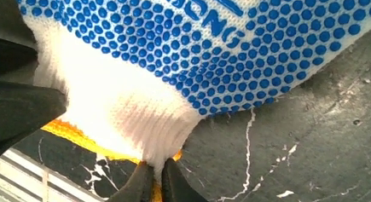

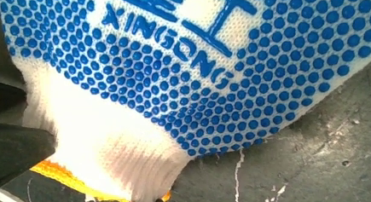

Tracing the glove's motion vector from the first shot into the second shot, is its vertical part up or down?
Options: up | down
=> down
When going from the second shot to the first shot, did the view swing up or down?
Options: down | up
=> down
